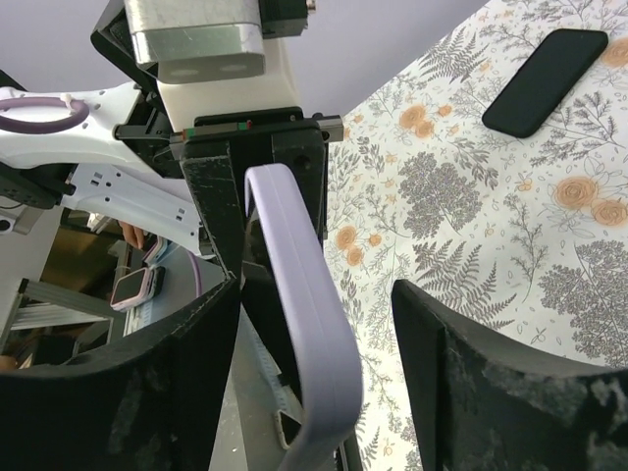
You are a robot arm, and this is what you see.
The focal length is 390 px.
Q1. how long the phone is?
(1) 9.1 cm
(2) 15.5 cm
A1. (2)

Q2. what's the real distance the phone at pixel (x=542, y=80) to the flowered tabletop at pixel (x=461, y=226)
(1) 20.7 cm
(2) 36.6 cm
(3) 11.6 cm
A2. (1)

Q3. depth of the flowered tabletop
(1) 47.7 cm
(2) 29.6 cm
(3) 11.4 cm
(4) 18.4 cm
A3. (1)

